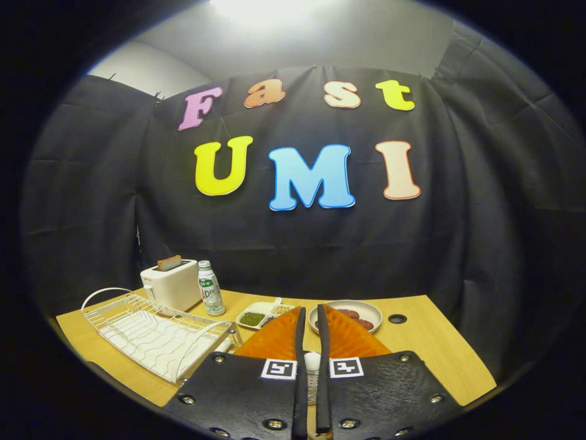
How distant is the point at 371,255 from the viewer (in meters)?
0.740

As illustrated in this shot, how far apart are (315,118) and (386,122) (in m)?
0.316

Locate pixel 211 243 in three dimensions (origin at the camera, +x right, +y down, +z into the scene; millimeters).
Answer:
(-366, 116, 836)

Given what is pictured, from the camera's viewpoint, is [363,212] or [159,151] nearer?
[363,212]

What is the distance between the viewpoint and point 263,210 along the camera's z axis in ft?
2.625

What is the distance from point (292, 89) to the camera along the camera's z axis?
0.776 meters

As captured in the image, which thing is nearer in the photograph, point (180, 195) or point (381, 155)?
point (381, 155)

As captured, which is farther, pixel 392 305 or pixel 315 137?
pixel 315 137

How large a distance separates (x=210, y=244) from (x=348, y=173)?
67.8 cm

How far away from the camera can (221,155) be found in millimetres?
824

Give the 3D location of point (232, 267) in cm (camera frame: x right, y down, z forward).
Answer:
(-26.9, 23.3, 82.5)

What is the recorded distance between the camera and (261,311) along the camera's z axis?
55.9 centimetres

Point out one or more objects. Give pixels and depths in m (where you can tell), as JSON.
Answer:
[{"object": "spoon", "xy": [312, 360]}, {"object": "divided dish", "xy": [260, 316], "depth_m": 0.520}, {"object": "wooden table", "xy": [437, 348], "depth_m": 0.260}, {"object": "white toaster", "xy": [171, 284], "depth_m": 0.486}, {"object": "bottle", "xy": [210, 288], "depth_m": 0.519}, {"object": "plate", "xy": [367, 308], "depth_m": 0.512}]

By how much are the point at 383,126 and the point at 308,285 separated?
0.851 m

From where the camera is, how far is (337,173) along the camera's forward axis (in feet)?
2.481

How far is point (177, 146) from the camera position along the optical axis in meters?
0.858

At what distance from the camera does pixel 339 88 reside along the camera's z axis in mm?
746

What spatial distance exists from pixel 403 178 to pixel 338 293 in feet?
1.998
